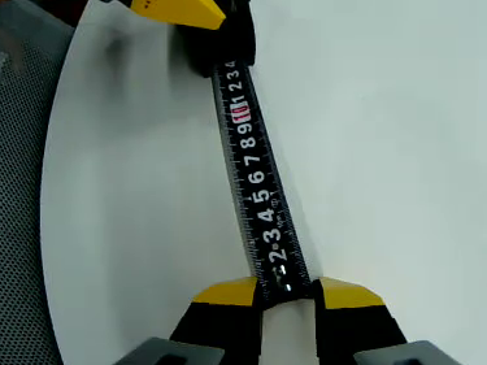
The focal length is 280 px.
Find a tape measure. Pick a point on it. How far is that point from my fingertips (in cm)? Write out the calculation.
Where the fingertips would meet: pixel (290, 276), depth ~ 12.5 cm
Tape measure: pixel (264, 216), depth ~ 12.7 cm
Ahead = object depth - fingertip depth = 12.7 - 12.5 = 0.2 cm
Right of the fingertips ~ -1.3 cm
Down from the fingertips ~ -3.1 cm
Straight-line distance = sqrt(ahead**2 + right**2 + down**2) = sqrt(0.2**2 + (-1.3)**2 + (-3.1)**2) = 3.4 cm
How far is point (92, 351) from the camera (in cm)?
11.0
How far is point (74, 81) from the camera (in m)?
0.197
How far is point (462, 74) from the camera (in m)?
0.170
